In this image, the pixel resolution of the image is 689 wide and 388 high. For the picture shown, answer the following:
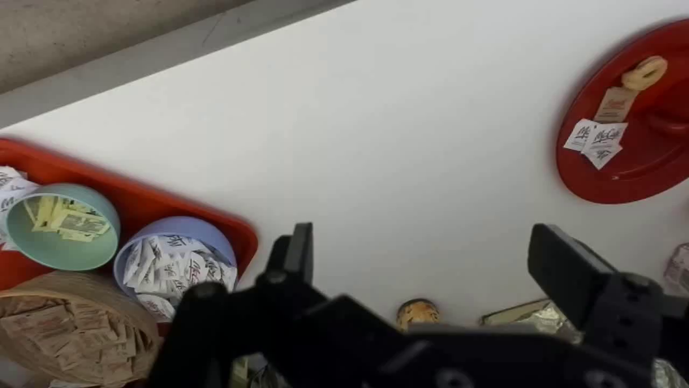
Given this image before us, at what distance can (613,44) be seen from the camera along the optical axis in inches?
18.66

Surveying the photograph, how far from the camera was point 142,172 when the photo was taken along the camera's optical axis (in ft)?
1.66

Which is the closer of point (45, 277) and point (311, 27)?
point (311, 27)

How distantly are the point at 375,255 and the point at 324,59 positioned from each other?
316mm

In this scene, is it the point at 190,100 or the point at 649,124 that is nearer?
the point at 190,100

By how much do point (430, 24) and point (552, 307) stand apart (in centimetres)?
58.0

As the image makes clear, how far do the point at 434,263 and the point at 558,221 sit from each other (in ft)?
0.68

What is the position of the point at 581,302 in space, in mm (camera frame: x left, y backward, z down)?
(-77, -129, 35)

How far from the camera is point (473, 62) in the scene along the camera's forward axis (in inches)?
18.47

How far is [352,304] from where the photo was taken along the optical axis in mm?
95

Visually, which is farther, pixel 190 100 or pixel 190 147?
pixel 190 147

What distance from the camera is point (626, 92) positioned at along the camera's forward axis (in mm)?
509

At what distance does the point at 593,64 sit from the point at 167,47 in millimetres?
522

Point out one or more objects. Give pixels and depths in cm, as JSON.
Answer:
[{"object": "cup", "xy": [672, 123], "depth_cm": 48.7}, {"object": "plate", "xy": [597, 186], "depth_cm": 58.4}, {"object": "basket", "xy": [80, 286], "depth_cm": 48.5}, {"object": "blue bowl", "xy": [182, 229], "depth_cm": 47.7}, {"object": "red tray", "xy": [161, 202], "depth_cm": 52.1}, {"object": "green bowl", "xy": [59, 258], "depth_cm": 50.3}]

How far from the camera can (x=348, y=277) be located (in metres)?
0.65

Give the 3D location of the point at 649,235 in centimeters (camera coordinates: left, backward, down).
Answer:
(-51.9, -67.4, 7.0)

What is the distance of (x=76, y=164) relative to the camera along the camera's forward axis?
18.78 inches

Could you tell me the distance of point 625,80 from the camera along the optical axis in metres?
0.49
